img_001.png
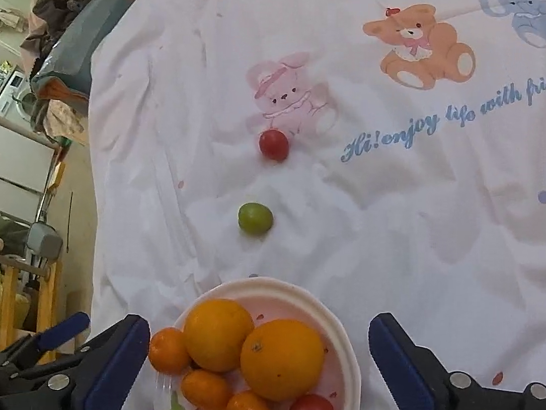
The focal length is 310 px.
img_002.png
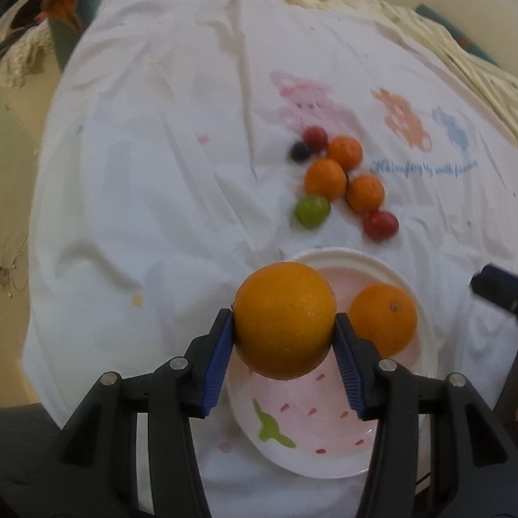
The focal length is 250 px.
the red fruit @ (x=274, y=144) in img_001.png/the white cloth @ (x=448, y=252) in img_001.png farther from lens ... the red fruit
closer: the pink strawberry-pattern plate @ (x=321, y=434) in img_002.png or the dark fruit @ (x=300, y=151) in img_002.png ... the pink strawberry-pattern plate
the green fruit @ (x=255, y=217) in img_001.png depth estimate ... 28.8 centimetres
